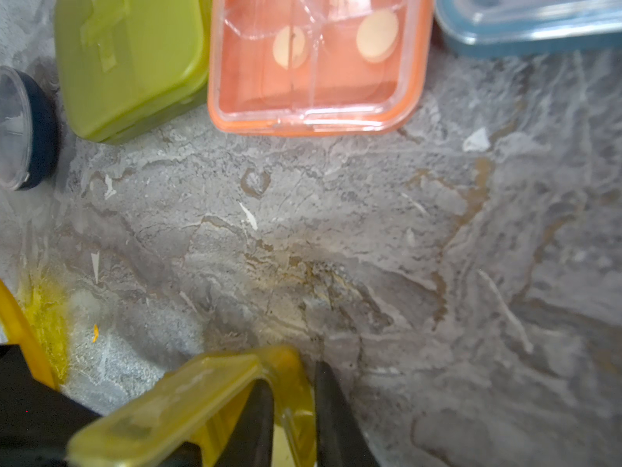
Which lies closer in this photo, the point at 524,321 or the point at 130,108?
the point at 524,321

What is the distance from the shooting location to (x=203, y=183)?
119 mm

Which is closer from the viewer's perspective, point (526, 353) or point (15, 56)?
point (526, 353)

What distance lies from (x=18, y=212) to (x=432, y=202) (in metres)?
0.309

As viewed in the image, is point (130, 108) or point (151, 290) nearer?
point (130, 108)

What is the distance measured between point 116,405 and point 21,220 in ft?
0.549

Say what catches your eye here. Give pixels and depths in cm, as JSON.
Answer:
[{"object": "lime-green pillbox", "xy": [132, 61], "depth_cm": 10.2}, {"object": "raised cross", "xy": [105, 32], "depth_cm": 10.6}]

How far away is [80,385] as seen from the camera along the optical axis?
0.180 m

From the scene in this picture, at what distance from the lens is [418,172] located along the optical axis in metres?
0.082

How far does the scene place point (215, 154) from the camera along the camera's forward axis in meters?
0.114

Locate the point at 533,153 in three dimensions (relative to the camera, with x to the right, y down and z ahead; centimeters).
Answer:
(5.8, -2.0, 7.1)

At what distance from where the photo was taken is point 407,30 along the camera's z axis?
63 mm

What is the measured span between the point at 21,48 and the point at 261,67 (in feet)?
0.796

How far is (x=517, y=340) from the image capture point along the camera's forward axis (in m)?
0.075

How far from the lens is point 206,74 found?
0.316 feet

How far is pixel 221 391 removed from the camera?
84 millimetres

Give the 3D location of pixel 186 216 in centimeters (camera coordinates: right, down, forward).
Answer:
(-6.1, -0.8, 12.4)

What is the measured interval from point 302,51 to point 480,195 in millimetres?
66
